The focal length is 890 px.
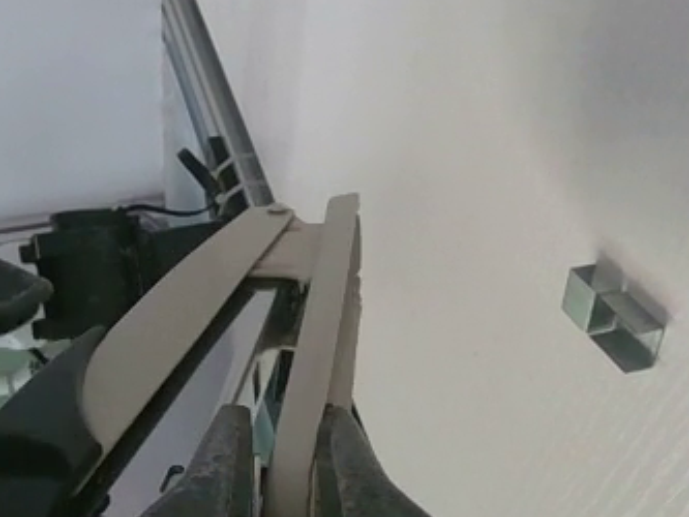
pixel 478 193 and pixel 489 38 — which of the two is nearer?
pixel 489 38

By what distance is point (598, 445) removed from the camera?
0.815ft

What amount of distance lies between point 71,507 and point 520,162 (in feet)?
0.587

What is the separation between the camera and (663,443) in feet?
0.729

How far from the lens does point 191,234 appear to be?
1.932ft

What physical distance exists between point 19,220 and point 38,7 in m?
0.239

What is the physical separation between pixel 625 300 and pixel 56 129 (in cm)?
72.8

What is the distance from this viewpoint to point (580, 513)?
26.3 cm

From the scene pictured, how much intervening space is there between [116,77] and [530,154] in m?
0.650

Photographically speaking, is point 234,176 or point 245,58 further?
point 234,176

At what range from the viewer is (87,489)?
5.36 inches

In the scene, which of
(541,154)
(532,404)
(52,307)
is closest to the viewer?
(541,154)

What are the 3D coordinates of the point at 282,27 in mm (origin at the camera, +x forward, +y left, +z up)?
(476, 34, 120)

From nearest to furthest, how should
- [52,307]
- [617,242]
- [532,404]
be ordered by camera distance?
[617,242]
[532,404]
[52,307]

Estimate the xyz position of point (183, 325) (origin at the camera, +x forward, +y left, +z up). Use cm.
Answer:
(17.9, 3.3, -1.4)

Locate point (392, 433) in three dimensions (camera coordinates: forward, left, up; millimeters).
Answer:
(406, -21, -81)

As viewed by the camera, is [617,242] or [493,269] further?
[493,269]

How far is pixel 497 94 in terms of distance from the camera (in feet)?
0.906

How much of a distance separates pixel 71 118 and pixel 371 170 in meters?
0.547

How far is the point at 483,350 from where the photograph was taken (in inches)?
12.18

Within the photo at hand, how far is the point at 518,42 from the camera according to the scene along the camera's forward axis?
0.853 feet

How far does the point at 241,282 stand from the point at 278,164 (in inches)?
13.14

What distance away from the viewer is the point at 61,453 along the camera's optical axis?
14.2cm
